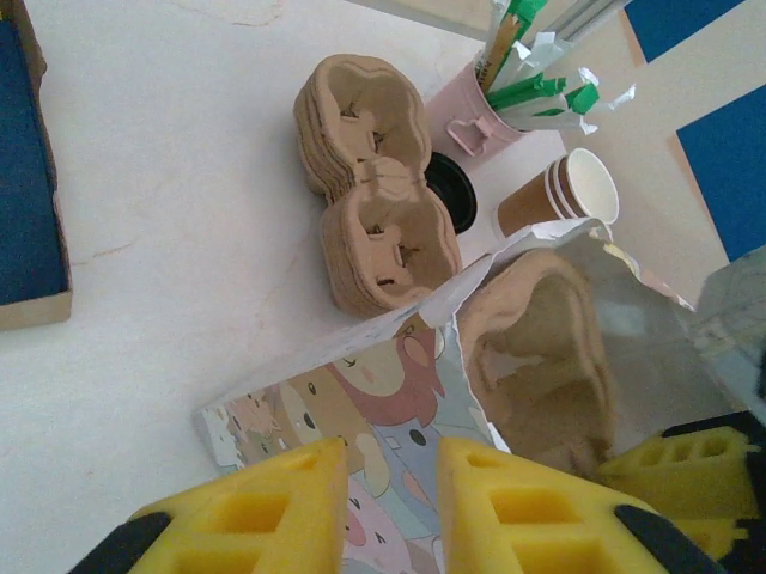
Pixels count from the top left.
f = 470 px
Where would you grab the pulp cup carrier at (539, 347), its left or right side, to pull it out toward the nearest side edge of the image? right
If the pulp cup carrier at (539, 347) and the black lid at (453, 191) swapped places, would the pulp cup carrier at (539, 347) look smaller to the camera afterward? yes
